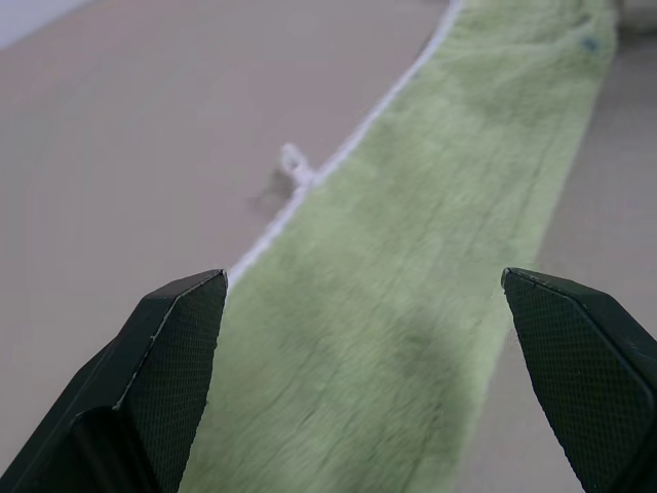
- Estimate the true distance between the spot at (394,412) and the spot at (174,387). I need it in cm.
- 8.2 centimeters
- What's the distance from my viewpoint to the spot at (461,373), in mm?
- 136 millimeters
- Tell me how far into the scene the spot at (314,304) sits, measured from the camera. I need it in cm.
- 16.0 centimeters
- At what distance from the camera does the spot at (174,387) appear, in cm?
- 7.1 centimeters
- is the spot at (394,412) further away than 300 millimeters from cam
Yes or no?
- no
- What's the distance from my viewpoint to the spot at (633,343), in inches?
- 2.5 inches
